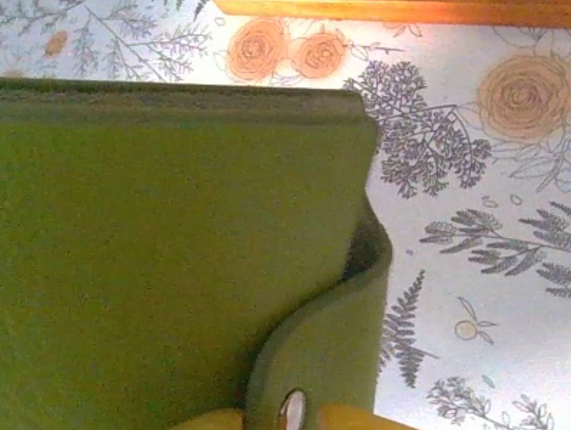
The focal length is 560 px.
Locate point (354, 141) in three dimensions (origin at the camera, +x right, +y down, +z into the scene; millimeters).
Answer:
(10, -11, 84)

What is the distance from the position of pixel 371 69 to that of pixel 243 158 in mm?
220

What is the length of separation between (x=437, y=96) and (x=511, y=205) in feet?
0.205

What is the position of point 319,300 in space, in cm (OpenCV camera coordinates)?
(0.6, 1.4, 9.2)

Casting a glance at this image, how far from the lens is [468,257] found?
9.30 inches

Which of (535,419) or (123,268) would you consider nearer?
(123,268)

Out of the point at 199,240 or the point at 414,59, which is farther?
the point at 414,59

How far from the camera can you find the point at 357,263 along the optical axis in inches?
4.03

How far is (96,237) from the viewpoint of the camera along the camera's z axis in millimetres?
69

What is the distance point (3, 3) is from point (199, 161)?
46.4 centimetres

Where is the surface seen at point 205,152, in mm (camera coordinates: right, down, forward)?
(-10, -8, 72)

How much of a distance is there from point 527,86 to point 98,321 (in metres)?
0.225

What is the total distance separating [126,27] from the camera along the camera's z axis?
0.372 metres

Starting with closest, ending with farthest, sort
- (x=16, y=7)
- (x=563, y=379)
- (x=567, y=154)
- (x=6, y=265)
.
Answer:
(x=6, y=265) → (x=563, y=379) → (x=567, y=154) → (x=16, y=7)

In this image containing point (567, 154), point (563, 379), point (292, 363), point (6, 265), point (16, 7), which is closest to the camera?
point (6, 265)

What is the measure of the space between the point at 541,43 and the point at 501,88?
0.083 ft

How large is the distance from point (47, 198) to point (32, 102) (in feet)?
0.037

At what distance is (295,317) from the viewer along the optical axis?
0.292 feet

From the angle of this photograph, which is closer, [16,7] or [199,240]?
[199,240]

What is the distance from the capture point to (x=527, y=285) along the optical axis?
223 millimetres

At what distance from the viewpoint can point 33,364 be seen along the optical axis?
0.234ft

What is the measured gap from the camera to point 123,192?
0.224ft

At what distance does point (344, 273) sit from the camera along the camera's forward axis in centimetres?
9.8
